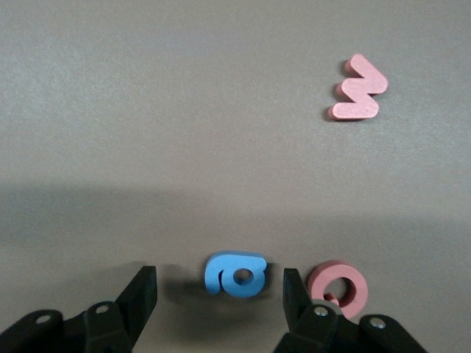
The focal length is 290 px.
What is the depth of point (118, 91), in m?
0.154
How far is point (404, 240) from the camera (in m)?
0.165
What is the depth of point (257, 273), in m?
0.154
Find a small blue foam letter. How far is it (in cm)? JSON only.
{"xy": [223, 264], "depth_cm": 15.4}
